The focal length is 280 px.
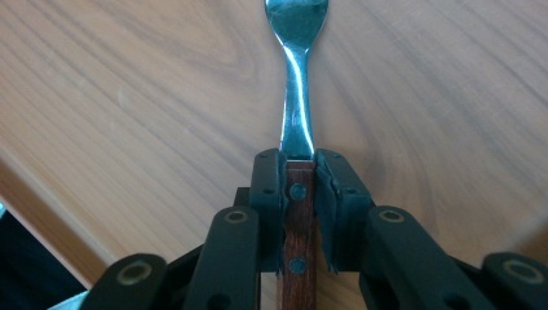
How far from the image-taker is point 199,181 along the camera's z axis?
0.407 feet

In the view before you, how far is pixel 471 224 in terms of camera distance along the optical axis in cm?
10.7

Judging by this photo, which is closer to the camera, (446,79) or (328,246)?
(328,246)

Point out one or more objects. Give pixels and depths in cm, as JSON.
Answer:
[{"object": "fork", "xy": [297, 122], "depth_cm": 9.2}]

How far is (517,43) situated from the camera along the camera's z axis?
97 mm

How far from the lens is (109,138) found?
12.9 centimetres

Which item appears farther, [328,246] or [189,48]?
[189,48]

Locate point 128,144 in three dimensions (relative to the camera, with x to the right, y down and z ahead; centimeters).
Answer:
(-6.6, -0.5, 12.8)

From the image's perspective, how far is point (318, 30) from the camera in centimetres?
9.4

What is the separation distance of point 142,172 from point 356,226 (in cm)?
9.9

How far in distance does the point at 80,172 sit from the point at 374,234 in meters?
0.135

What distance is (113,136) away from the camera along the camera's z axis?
0.422 ft

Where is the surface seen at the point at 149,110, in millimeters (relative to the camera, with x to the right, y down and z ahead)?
(-55, -20, 124)

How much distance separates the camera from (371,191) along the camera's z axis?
0.367 ft

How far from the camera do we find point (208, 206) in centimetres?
12.5

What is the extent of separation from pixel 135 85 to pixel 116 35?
0.91 inches

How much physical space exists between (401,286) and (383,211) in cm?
2.2

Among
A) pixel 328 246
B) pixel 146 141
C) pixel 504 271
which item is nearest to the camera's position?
pixel 504 271
